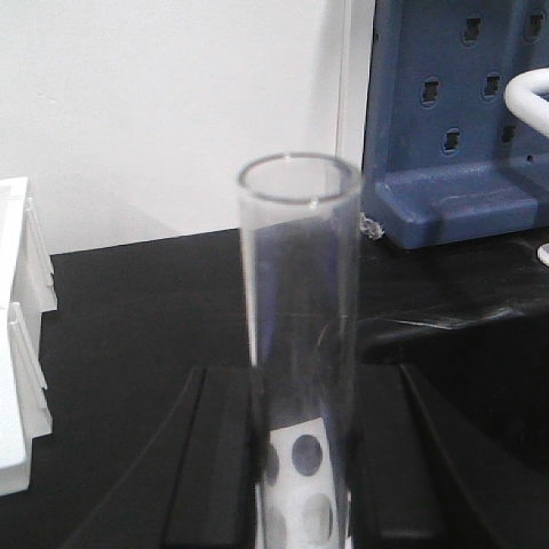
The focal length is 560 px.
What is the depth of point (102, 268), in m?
0.557
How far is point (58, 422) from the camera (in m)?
0.401
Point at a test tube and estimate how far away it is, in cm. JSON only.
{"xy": [300, 199], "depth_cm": 8.5}
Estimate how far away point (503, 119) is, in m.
0.614
